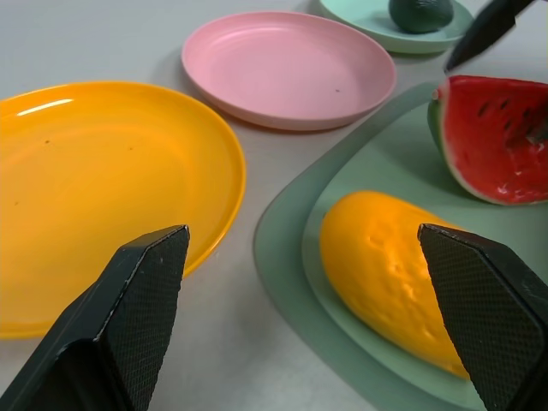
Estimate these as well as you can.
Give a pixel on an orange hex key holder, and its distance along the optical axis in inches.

This photo doesn't show any orange hex key holder.

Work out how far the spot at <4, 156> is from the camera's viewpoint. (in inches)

8.6 inches

